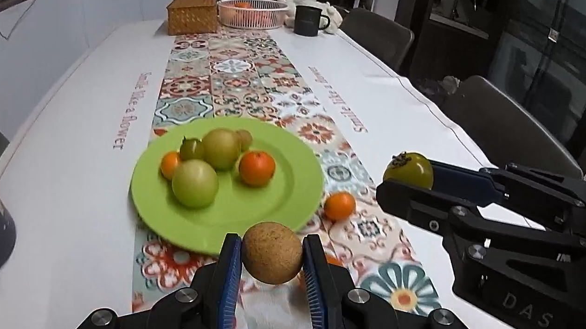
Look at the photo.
Q1. To make the brown fruit at pixel <271, 245> as far from the camera as the black mug at pixel <307, 25>, which way would the brown fruit at pixel <271, 245> need to move, away from the camera or toward the camera?
A1. Away from the camera.

Q2. Suppose the black mug at pixel <307, 25> and the brown fruit at pixel <271, 245> traded spots. Would the black mug at pixel <307, 25> then be nearer the camera than the brown fruit at pixel <271, 245>?
A2. Yes.

